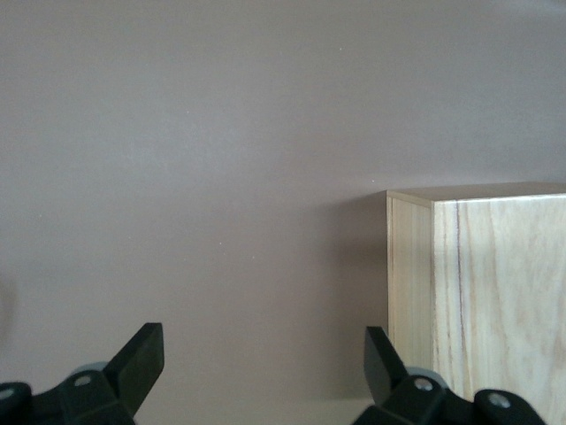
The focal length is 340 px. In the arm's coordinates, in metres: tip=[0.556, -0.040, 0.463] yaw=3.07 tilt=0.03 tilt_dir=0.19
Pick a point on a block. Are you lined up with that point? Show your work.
Block: pixel (476, 252)
Where the gripper would land: (286, 226)
Error right in the image: about 0.234 m
Error up in the image: about -0.010 m
Image right, in the arm's axes = (cos(yaw), sin(yaw)) = (cos(3.07), sin(3.07)) = (-0.997, 0.072)
Image up, in the arm's axes = (-sin(yaw), cos(yaw)) = (-0.072, -0.997)
Move = error right * image right + error up * image up = 0.234 * (-0.997, 0.072) + (-0.010) * (-0.072, -0.997) = (-0.233, 0.027) m
Goal = tip + move = (0.556, -0.040) + (-0.233, 0.027) = (0.323, -0.013) m
Distance to move = sqrt((-0.233)^2 + 0.027^2) = 0.235 m
Lined up (within 0.02 m)? 0.235 >= 0.02, so no
